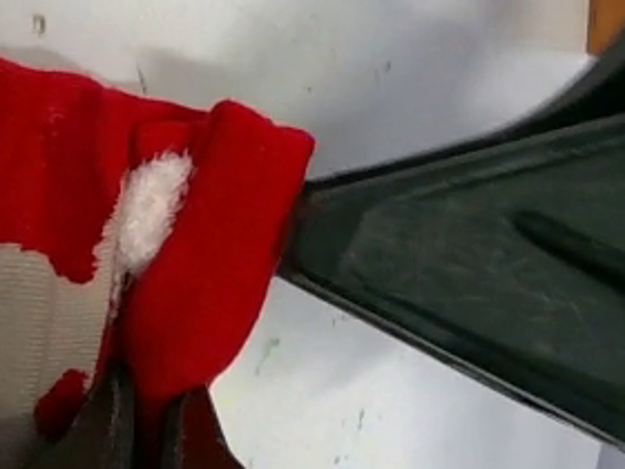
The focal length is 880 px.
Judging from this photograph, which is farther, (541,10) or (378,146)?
(541,10)

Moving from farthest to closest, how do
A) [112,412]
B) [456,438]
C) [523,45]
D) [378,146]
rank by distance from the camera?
1. [456,438]
2. [523,45]
3. [378,146]
4. [112,412]

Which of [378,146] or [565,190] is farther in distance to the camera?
[378,146]

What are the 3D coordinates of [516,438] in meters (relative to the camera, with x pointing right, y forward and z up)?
(0.101, 0.448, -0.103)

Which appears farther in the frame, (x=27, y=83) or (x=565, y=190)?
(x=565, y=190)

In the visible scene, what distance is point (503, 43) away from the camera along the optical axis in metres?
0.310

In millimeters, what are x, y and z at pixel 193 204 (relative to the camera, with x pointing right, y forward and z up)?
(-19, 139, 5)

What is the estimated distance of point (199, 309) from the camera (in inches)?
5.47

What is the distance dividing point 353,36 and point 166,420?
0.412 feet

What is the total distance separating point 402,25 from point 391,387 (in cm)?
11.2

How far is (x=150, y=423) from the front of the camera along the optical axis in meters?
0.118

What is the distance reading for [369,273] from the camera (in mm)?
135

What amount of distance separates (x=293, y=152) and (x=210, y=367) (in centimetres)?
3.7

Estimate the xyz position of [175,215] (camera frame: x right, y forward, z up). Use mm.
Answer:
(-22, 139, 3)

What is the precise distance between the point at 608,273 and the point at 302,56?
8.5 centimetres

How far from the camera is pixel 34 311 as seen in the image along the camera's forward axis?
127 mm

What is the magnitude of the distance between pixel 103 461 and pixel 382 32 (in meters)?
0.157

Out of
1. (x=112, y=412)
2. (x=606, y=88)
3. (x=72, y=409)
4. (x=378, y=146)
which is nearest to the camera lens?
(x=112, y=412)

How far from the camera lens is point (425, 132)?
10.41 inches

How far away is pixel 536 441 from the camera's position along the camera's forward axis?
1.613 ft

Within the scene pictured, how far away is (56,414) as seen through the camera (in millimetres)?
135

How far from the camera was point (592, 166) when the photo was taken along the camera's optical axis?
0.468 ft

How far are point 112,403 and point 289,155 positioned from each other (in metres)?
0.050
